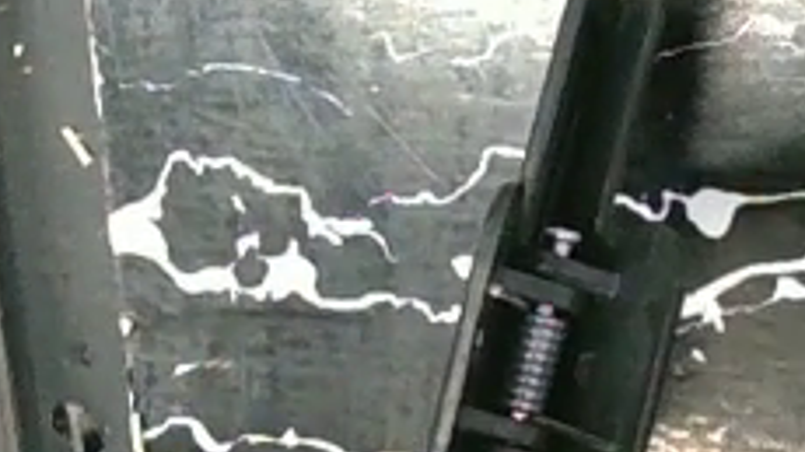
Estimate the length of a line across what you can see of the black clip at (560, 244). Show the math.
Actual size ≈ 2.2 cm
Endpoints: (489, 227), (676, 274)
Size in pixels = √((676 - 489)² + (274 - 227)²) = 193 px
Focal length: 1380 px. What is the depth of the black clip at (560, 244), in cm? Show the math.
Distance from the camera = focal length · actual size / size in pixels = 1380 · 2.2 / 193 = 15.7 cm
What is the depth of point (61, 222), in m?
0.256
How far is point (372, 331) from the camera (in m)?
0.220
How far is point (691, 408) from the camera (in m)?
0.204
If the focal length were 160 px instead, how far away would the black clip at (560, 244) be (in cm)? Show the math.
Distance from the camera = focal length · actual size / size in pixels = 160 · 2.2 / 193 = 1.8 cm
